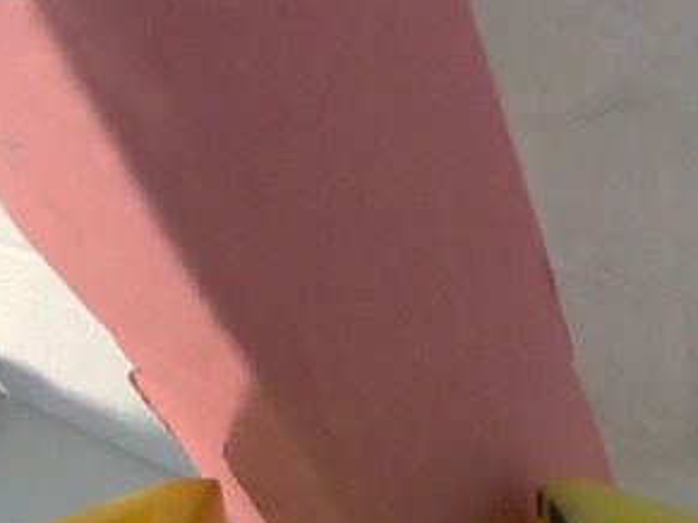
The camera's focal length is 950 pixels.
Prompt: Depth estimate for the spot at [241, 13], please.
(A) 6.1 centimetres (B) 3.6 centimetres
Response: (A) 6.1 centimetres

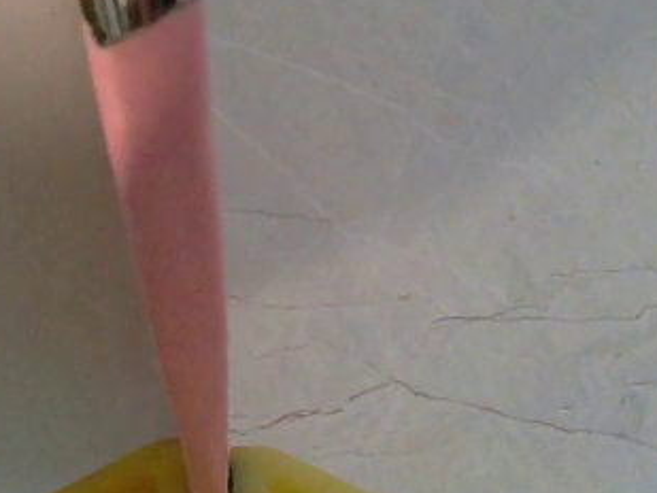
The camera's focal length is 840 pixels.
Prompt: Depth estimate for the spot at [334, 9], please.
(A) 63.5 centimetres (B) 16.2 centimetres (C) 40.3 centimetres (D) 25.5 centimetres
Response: (B) 16.2 centimetres

